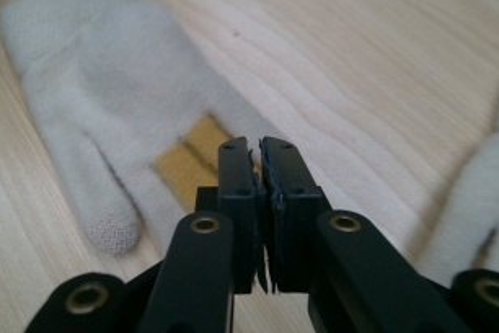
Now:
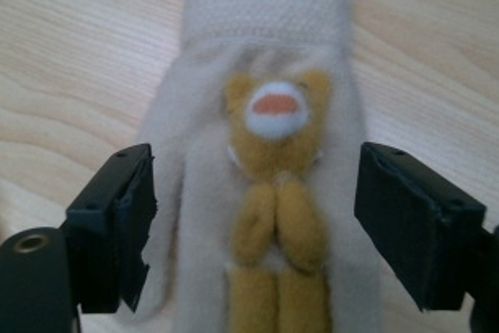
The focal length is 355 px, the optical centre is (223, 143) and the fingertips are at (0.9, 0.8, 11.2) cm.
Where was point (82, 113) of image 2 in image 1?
[388, 134]
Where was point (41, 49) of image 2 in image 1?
[361, 66]
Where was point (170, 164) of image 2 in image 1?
[487, 219]
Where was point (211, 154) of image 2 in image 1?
out of view
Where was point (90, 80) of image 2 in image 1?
[398, 109]
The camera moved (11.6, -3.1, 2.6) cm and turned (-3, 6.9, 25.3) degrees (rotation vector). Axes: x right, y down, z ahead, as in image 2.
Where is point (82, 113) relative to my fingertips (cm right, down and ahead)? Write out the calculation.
In image 1: (388, 134)
Lens distortion: small
Without the rotation = (388, 134) rotated by (3, -6.9, -25.3) degrees = (318, 59)
Parallax in x = 318 − 82 = 236 px
Pixels from centre = 318 − 223 = 95 px
Depth = (focal length × move right − pixels from centre × move ahead) ÷ parallax = (355 × 11.6 − 95 × 2.6) ÷ 236 = (4118 − 247) ÷ 236 = 3871 ÷ 236 = 16.4 cm
Right of the camera = (x − centre x) × depth ÷ focal length = (82 − 223) × 16.4 ÷ 355 = -6.5 cm
Down from the camera = (y − centre y) × depth ÷ focal length = (113 − 143) × 16.4 ÷ 355 = -1.4 cm
Offset = (right, down, depth) − fingertips = (-6.5, -1.4, 16.4) − (0.9, 0.8, 11.2) = (-7.4, -2.2, 5.2) cm
Is that point where the fingertips would close? no
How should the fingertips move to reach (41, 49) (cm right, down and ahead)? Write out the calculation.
In image 1: (361, 66)
Lens distortion: small
Without the rotation = (361, 66) rotated by (3, -6.9, -25.3) degrees = (268, 8)
Parallax in x = 268 − 41 = 227 px
Pixels from centre = 268 − 223 = 45 px
Depth = (focal length × move right − pixels from centre × move ahead) ÷ parallax = (355 × 11.6 − 45 × 2.6) ÷ 227 = (4118 − 117) ÷ 227 = 4001 ÷ 227 = 17.6 cm
Right of the camera = (x − centre x) × depth ÷ focal length = (41 − 223) × 17.6 ÷ 355 = -9.0 cm
Down from the camera = (y − centre y) × depth ÷ focal length = (49 − 143) × 17.6 ÷ 355 = -4.7 cm
Offset = (right, down, depth) − fingertips = (-9.0, -4.7, 17.6) − (0.9, 0.8, 11.2) = (-9.9, -5.5, 6.4) cm
Is that point where the fingertips would close? no
